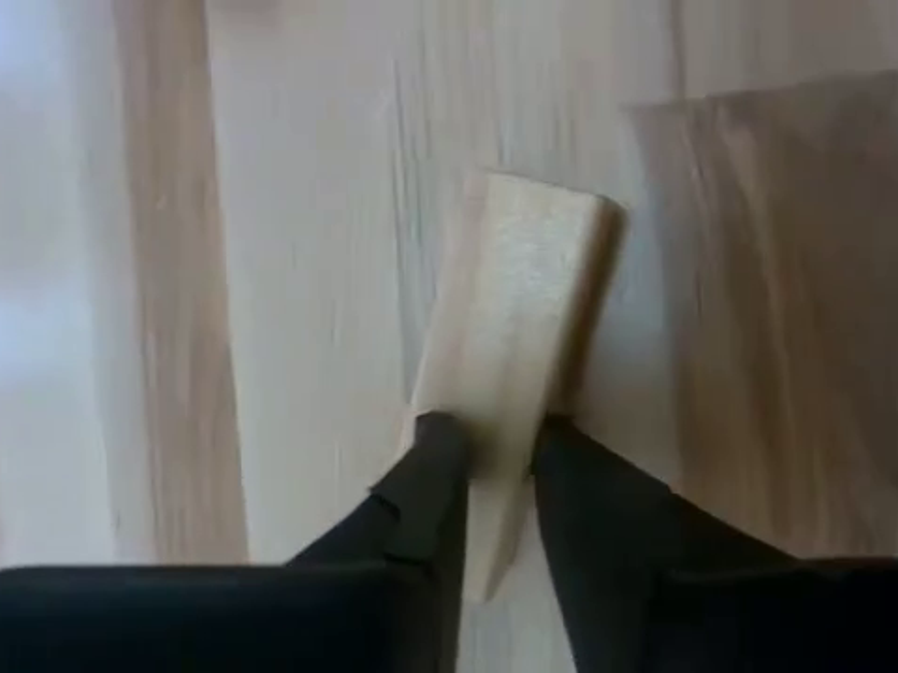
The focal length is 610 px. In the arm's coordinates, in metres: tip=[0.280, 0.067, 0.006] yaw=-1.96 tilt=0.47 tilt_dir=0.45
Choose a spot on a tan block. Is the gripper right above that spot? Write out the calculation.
Tan block: pixel (513, 356)
Spot straight below the gripper: (497, 448)
Error right in the image ≈ 0.005 m
Error up in the image ≈ 0.017 m
Image right, in the arm's axes = (cos(yaw), sin(yaw)) = (cos(-1.96), sin(-1.96)) = (-0.379, -0.925)
Image up, in the arm's axes = (-sin(yaw), cos(yaw)) = (0.925, -0.379)
Move = error right * image right + error up * image up = 0.005 * (-0.379, -0.925) + 0.017 * (0.925, -0.379) = (0.014, -0.011) m
Target = tip + move = (0.280, 0.067) + (0.014, -0.011) = (0.294, 0.056) m
Distance to move = sqrt(0.014^2 + (-0.011)^2) = 0.018 m
Lined up (within 0.02 m)? 0.018 < 0.02, so yes
